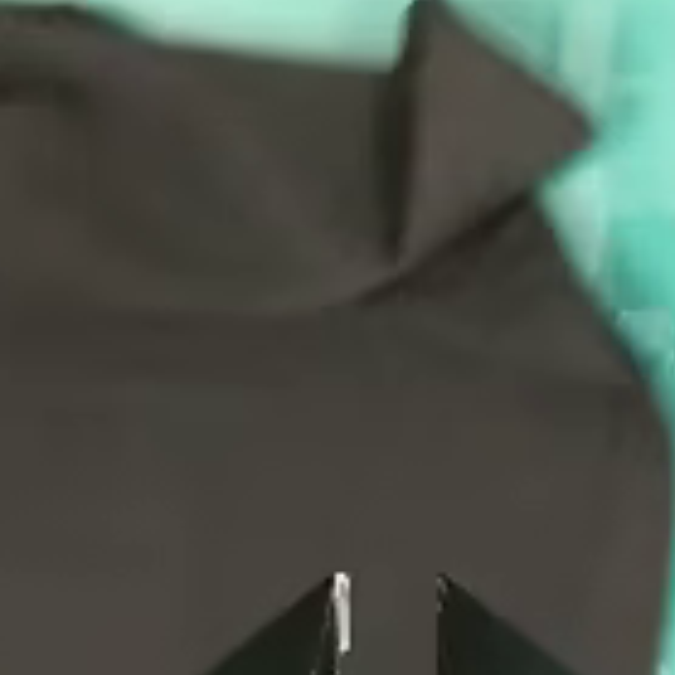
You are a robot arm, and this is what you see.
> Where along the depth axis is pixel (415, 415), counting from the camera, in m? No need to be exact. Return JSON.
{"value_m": 0.34}
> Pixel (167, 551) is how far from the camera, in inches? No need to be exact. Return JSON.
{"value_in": 14}
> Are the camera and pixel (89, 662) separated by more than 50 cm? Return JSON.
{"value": false}
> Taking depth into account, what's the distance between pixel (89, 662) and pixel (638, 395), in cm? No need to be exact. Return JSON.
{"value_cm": 20}
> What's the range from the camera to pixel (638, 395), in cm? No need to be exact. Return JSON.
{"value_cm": 33}
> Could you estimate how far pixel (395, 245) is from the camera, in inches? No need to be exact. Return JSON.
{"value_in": 13}
